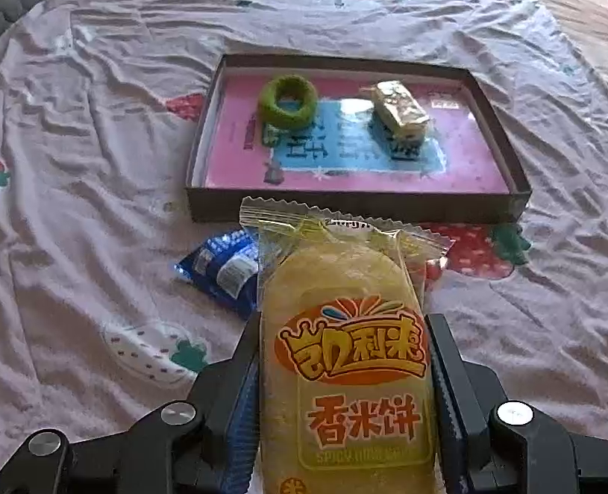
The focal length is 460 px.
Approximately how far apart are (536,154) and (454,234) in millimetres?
178

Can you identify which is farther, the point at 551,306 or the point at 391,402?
the point at 551,306

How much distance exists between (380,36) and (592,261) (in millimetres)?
427

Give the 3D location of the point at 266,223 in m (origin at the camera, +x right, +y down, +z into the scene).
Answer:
(-0.011, -0.007, 0.130)

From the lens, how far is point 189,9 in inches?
25.21

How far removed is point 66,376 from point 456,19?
0.743 metres

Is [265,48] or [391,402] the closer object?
[391,402]

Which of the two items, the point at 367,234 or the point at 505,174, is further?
the point at 505,174

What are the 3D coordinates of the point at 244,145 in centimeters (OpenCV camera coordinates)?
(-6.0, -9.9, 44.4)

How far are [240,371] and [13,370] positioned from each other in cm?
26.5

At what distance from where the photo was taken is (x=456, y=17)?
0.682 m

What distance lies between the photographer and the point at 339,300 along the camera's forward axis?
10.5 cm

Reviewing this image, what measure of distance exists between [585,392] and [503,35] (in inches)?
23.67

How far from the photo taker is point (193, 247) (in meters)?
0.363

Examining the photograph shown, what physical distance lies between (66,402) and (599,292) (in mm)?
417

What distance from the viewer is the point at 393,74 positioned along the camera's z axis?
20.73 inches

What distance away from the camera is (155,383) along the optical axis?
27.6cm

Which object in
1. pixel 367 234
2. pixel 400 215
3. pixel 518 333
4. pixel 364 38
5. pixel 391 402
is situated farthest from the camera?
pixel 364 38

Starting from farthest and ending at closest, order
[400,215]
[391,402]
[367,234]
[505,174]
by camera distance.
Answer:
[505,174] → [400,215] → [367,234] → [391,402]

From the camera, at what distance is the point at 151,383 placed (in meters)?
0.277

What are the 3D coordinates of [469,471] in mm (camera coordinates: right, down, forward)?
(28, 40, 70)

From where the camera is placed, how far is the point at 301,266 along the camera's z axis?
11.3 cm

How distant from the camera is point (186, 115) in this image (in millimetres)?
480
